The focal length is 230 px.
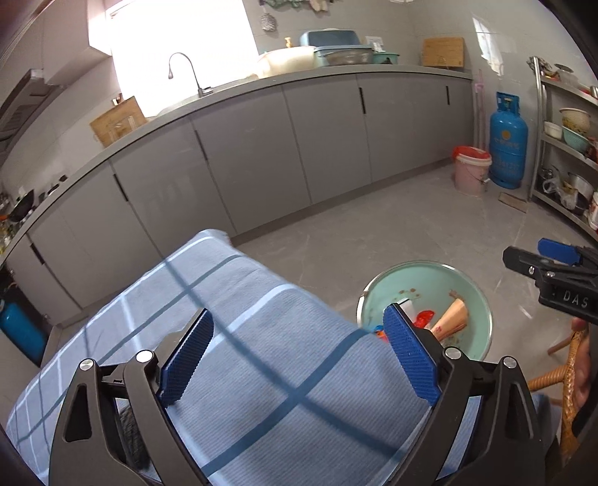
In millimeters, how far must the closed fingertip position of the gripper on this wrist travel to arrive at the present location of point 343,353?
85

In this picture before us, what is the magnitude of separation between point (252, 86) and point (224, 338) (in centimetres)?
97.0

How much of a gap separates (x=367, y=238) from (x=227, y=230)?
690 millimetres

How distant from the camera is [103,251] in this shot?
0.91 meters

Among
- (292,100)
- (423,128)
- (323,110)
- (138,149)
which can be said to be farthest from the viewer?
(423,128)

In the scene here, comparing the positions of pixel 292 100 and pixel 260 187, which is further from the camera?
pixel 260 187

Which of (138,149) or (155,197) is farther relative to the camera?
(155,197)

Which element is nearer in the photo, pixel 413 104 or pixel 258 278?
pixel 258 278

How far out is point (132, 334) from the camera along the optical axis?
23.9 centimetres

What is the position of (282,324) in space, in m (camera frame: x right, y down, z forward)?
(-0.013, 0.078, 0.219)

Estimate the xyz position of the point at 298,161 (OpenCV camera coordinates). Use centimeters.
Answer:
(1.1, -40.7, 107.6)

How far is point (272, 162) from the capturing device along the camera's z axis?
3.387 feet

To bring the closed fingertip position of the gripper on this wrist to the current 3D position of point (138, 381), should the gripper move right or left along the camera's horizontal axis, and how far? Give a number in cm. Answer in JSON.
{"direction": "left", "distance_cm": 5.0}

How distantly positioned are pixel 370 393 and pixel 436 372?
0.358 feet

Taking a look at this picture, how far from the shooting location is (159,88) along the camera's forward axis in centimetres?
101.7

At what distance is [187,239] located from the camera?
42.36 inches

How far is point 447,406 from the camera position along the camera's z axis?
0.04 m

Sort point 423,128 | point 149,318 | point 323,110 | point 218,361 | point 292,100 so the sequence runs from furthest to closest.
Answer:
1. point 423,128
2. point 323,110
3. point 292,100
4. point 149,318
5. point 218,361

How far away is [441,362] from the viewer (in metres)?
0.06

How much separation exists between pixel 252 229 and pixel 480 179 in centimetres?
136.2

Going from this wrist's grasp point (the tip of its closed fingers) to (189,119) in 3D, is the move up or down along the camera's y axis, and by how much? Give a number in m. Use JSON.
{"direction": "up", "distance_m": 0.563}

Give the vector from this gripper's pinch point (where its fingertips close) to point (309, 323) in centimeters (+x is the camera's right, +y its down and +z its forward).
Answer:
(1.3, 4.0, 8.2)

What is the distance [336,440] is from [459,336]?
1.064ft

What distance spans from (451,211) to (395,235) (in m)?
0.40

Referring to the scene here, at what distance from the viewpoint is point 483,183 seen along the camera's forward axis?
3.345 ft

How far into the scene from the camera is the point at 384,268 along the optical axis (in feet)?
2.89

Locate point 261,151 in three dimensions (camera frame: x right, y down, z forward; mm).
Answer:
(-158, -428, 985)
